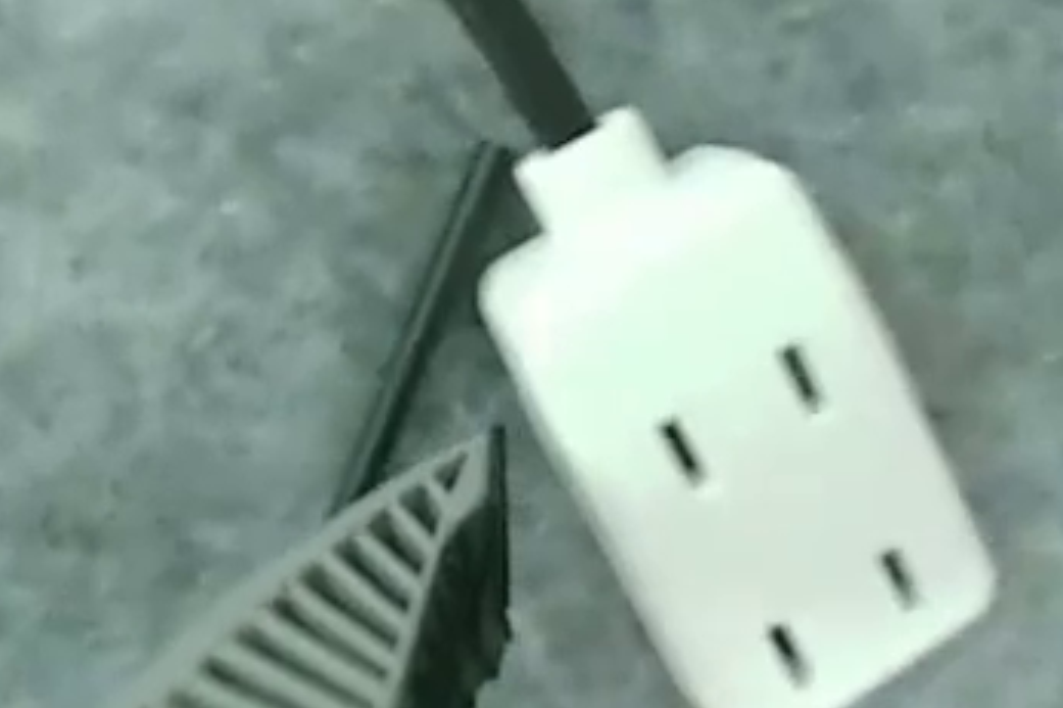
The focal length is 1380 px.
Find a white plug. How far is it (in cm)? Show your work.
Location: (687, 332)
Endpoints: (578, 140), (880, 684)
Apparent span = √((880 − 578)² + (684 − 140)²) = 622 px
Actual span ≈ 5.5 cm
Distance from the camera = focal length × actual span ÷ apparent span = 1380 × 5.5 ÷ 622 = 12.2 cm
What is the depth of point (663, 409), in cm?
11.3
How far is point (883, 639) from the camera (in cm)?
12.3
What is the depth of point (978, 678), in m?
0.151
